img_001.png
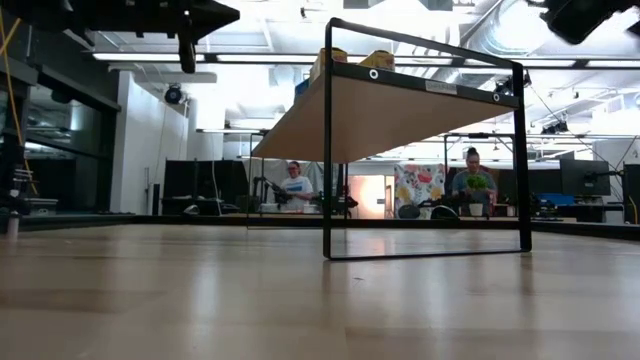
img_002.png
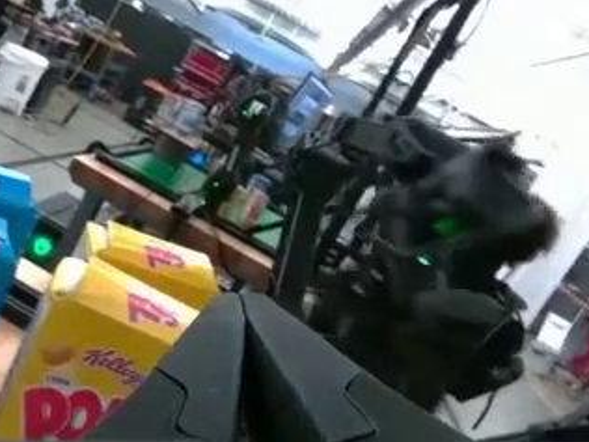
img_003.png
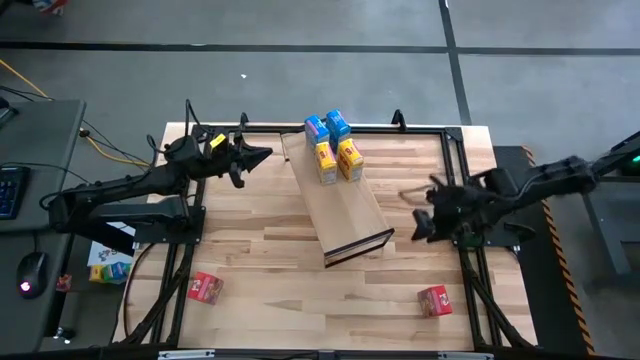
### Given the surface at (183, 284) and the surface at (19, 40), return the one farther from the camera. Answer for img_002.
The surface at (19, 40)

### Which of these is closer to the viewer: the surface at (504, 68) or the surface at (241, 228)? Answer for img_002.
The surface at (241, 228)

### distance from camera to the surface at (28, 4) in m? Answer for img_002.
Around 4.99 m

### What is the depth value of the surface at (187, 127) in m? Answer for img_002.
Around 2.11 m

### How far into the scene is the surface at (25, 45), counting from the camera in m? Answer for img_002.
Around 5.08 m

